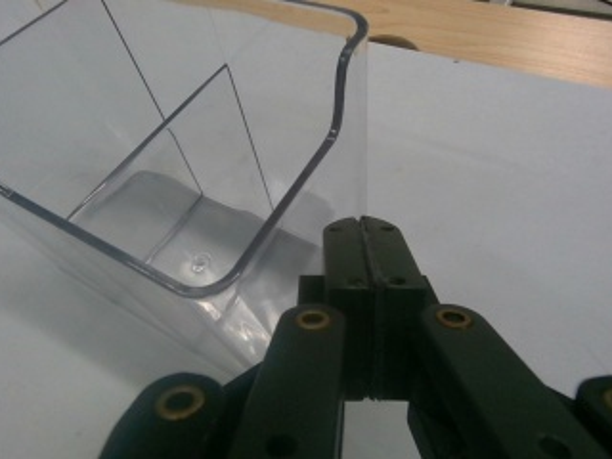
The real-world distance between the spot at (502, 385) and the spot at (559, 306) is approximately 0.11 m.
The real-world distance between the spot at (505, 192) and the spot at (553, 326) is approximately 0.06 m.
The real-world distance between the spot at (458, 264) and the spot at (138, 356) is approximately 0.13 m.
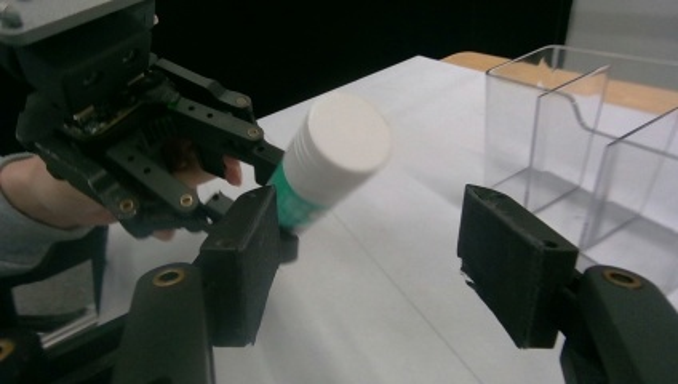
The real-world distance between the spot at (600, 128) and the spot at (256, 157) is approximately 0.22 m.
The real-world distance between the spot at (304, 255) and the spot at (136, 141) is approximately 0.15 m.
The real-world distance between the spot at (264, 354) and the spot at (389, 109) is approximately 0.33 m.
